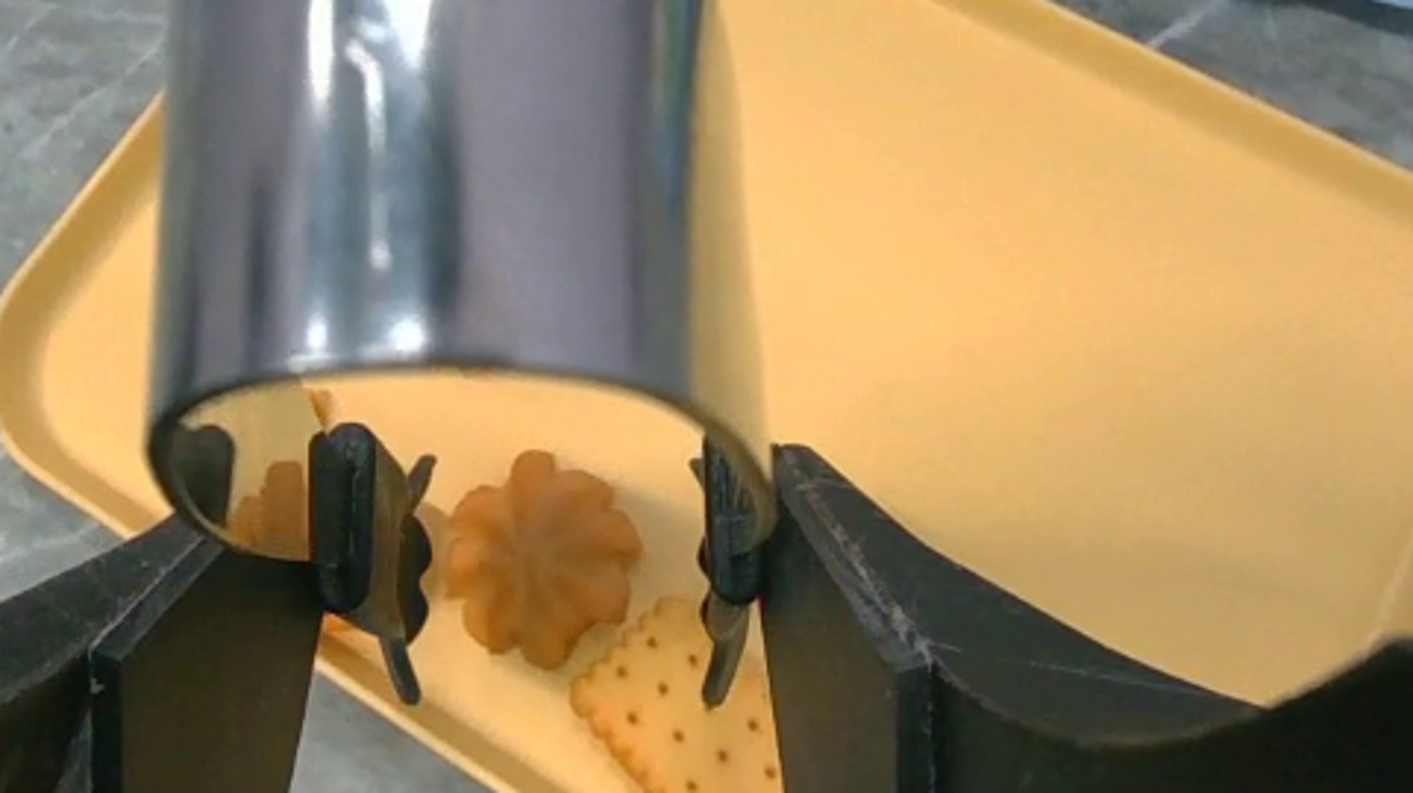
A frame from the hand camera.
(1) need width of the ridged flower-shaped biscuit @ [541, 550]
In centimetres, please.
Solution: About 4.1 cm.
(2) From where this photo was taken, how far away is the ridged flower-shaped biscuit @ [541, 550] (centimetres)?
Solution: About 27.5 cm.
